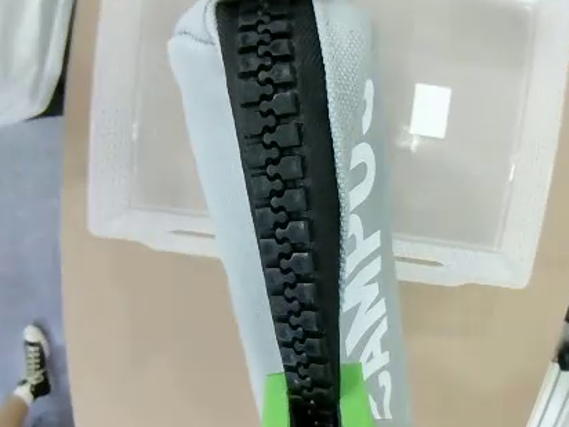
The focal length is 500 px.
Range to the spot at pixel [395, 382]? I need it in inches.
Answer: Close to 7.3in.
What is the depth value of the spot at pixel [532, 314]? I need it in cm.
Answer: I'd say 50.2cm.
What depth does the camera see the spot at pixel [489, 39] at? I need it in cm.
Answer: 45.0cm from the camera.
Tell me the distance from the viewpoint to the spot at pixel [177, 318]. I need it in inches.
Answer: 22.2in or so.
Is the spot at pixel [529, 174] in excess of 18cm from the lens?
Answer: yep
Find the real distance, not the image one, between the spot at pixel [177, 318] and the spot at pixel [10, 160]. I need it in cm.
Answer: 131.2cm or so.
